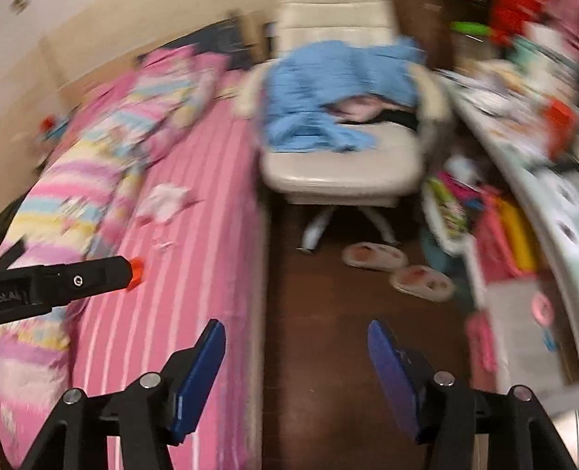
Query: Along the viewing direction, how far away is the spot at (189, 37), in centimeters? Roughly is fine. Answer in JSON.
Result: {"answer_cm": 120}
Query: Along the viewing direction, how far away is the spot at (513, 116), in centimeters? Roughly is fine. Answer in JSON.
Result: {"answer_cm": 51}
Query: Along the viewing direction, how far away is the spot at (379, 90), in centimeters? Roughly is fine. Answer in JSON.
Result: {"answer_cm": 90}
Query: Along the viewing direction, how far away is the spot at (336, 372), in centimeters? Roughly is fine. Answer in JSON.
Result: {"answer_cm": 92}
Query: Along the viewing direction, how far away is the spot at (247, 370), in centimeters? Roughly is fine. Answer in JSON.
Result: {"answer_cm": 70}
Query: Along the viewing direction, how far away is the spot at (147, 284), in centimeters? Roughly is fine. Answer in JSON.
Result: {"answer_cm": 68}
